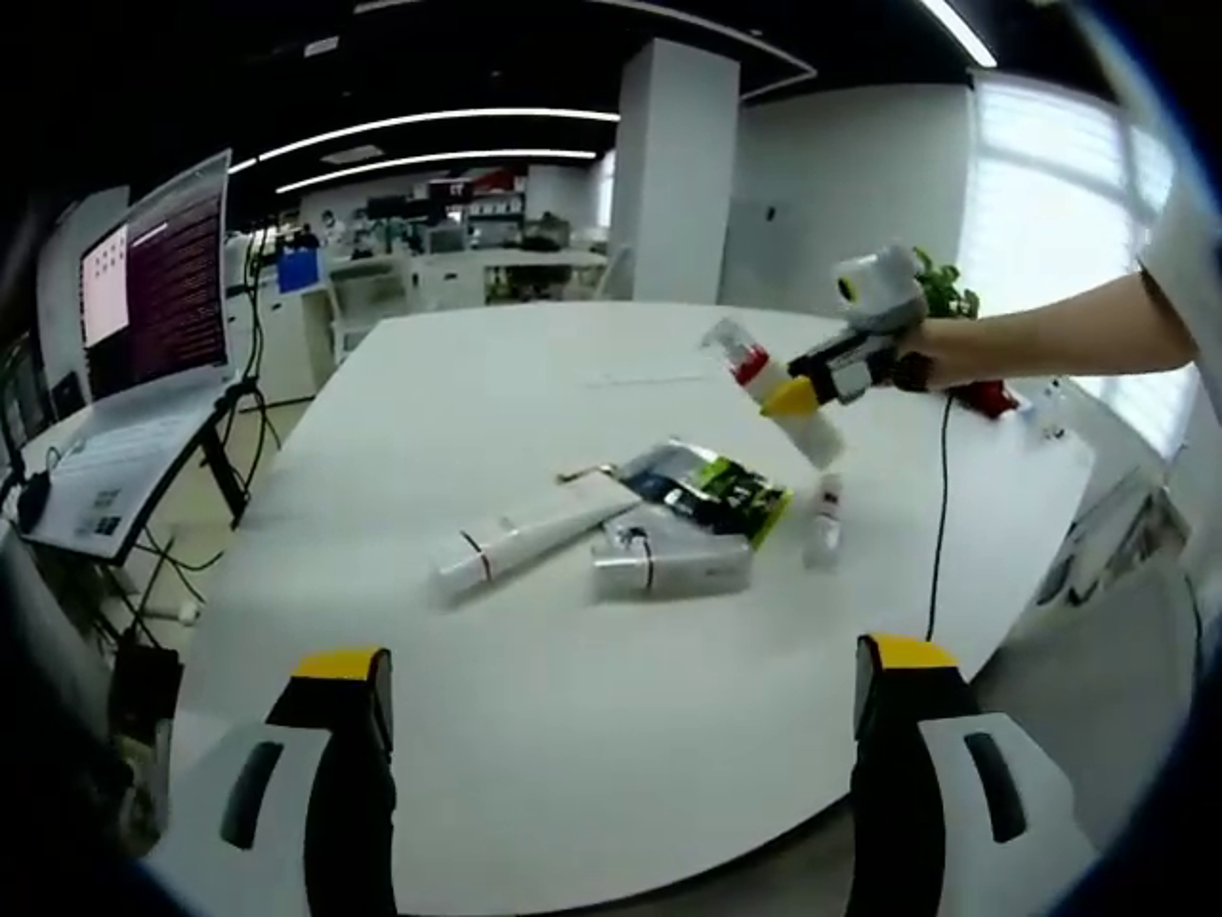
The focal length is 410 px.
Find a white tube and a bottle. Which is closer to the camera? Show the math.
White tube: pixel (485, 549), depth ≈ 27.8 cm
Bottle: pixel (757, 373), depth ≈ 32.2 cm
Compare the depths: 27.8 < 32.2
Closer to the camera: white tube
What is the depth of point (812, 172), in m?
2.376
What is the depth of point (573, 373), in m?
0.638
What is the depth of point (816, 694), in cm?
21.5
